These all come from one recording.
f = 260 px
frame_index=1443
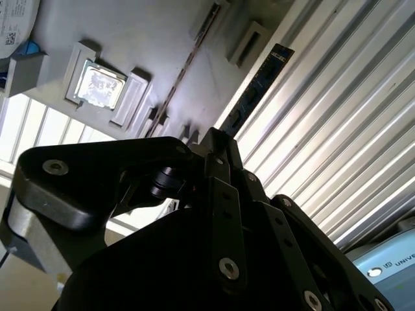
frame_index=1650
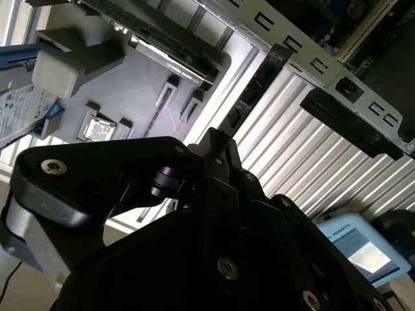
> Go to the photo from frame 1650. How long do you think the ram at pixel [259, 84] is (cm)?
5.5 centimeters.
